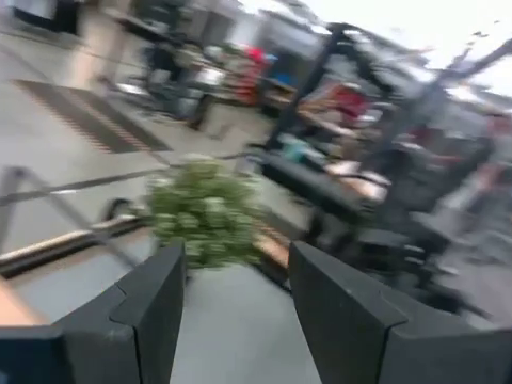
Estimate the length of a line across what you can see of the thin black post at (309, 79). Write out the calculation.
True size ≈ 36.3 cm
Opposite edges: (271, 149), (341, 24)
Apparent size = √((341 - 271)² + (149 - 24)²) = 143 px
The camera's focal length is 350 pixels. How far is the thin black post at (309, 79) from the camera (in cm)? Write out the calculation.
Depth = focal length × true size / apparent size = 350 × 36.3 / 143 = 88.8 cm
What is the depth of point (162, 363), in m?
0.077
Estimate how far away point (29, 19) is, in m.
4.865
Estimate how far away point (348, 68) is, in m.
0.970
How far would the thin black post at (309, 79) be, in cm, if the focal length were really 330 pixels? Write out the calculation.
Depth = focal length × true size / apparent size = 330 × 36.3 / 143 = 83.8 cm
